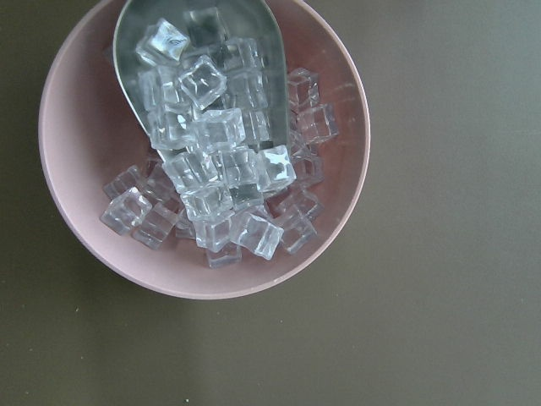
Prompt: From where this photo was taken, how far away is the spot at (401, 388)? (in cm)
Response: 35.9

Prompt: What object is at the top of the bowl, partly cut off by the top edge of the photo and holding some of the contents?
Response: A metal scoop

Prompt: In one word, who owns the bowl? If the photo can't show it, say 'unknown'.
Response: Unknown

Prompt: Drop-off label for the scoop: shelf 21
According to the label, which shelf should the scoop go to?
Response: Shelf 21

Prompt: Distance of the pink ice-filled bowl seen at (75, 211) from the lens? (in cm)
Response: 24.4

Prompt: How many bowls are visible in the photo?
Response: There is one bowl.

